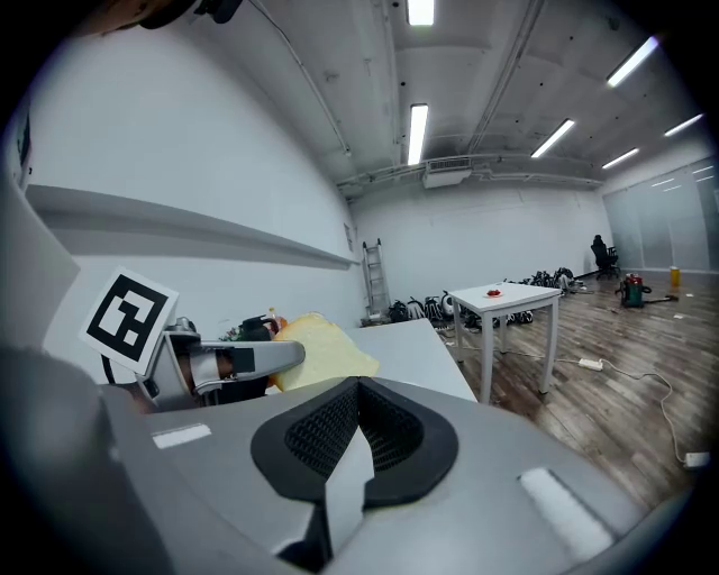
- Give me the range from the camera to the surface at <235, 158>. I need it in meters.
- about 0.729 m
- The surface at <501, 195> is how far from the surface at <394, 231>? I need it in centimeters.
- about 271.3 cm
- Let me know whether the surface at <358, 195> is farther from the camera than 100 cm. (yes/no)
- yes
